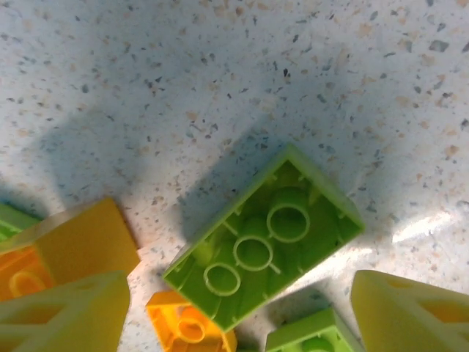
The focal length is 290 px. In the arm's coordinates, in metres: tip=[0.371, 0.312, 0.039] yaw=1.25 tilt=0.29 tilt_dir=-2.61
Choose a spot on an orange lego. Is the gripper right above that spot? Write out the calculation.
Orange lego: at (185, 330)
Going straight down, the gripper lands at: (241, 280)
Offset right in the image ≈ -0.028 m
Offset up in the image ≈ -0.038 m
Image right, in the arm's axes = (cos(yaw), sin(yaw)) = (cos(1.25), sin(1.25)) = (0.315, 0.949)
Image up, in the arm's axes = (-sin(yaw), cos(yaw)) = (-0.949, 0.315)
Move = offset right * image right + offset up * image up = -0.028 * (0.315, 0.949) + (-0.038) * (-0.949, 0.315) = (0.027, -0.039) m
Target = tip + move = (0.371, 0.312) + (0.027, -0.039) = (0.398, 0.273) m
Length of the move = sqrt(0.027^2 + (-0.039)^2) = 0.047 m
Lined up (within 0.02 m)? 0.047 >= 0.02, so no
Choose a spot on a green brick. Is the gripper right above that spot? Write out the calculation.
Green brick: at (292, 218)
Going straight down, the gripper lands at: (241, 280)
Offset right in the image ≈ 0.016 m
Offset up in the image ≈ 0.022 m
Image right, in the arm's axes = (cos(yaw), sin(yaw)) = (cos(1.25), sin(1.25)) = (0.315, 0.949)
Image up, in the arm's axes = (-sin(yaw), cos(yaw)) = (-0.949, 0.315)
Move = offset right * image right + offset up * image up = 0.016 * (0.315, 0.949) + 0.022 * (-0.949, 0.315) = (-0.016, 0.022) m
Target = tip + move = (0.371, 0.312) + (-0.016, 0.022) = (0.355, 0.334) m
Length of the move = sqrt((-0.016)^2 + 0.022^2) = 0.027 m
Lined up (within 0.02 m)? 0.027 >= 0.02, so no
